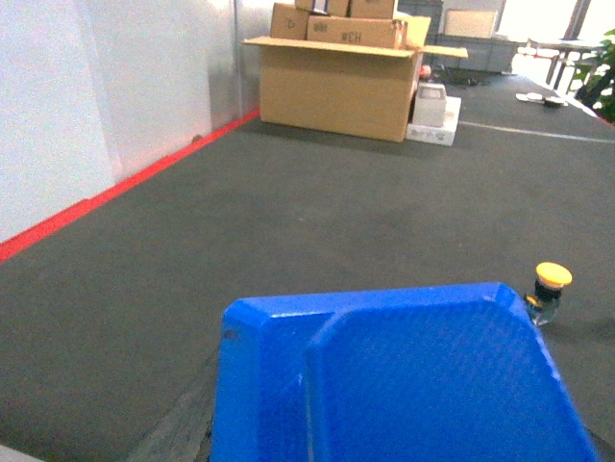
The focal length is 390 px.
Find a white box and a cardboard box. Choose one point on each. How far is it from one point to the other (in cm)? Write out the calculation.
White box: pixel (436, 135), depth ~ 117.2 cm
Cardboard box: pixel (368, 33), depth ~ 107.3 cm
Gap across the image ~ 33.8 cm
Depth gap = 117.2 - 107.3 = 9.9 cm
Total distance = sqrt(gap across the image**2 + depth gap**2) = sqrt(33.8**2 + 9.9**2) = 35.2 cm
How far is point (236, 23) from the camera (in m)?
1.181
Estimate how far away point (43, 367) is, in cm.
42.3
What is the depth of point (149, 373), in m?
0.422
